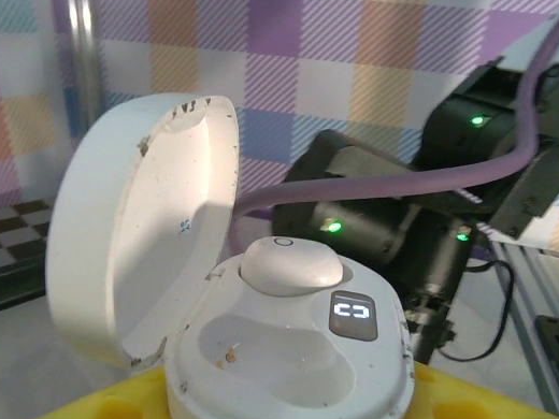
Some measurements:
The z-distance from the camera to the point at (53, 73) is 71.4 cm.
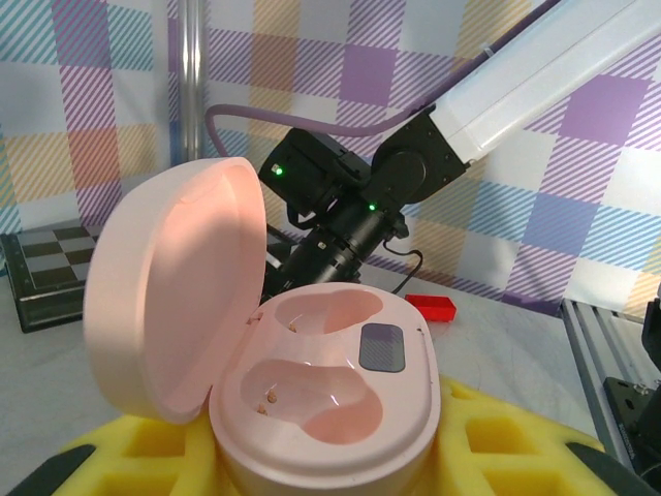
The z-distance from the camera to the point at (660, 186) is 57.7 cm.
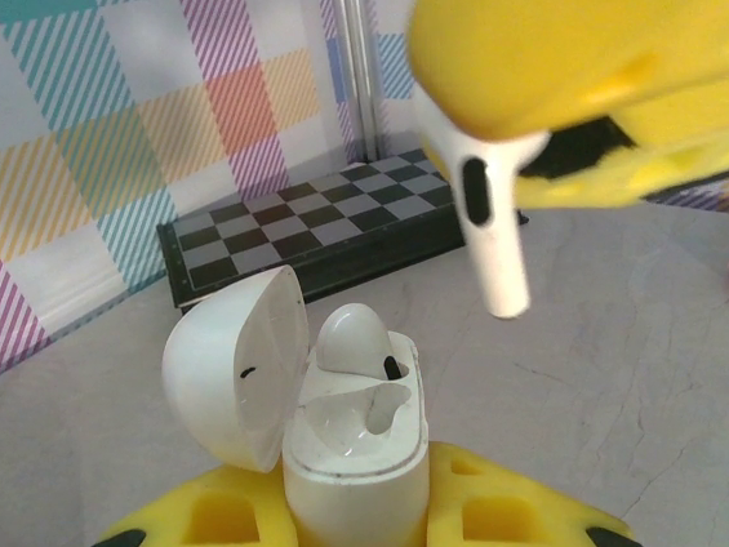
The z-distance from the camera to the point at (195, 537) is 6.4 cm.
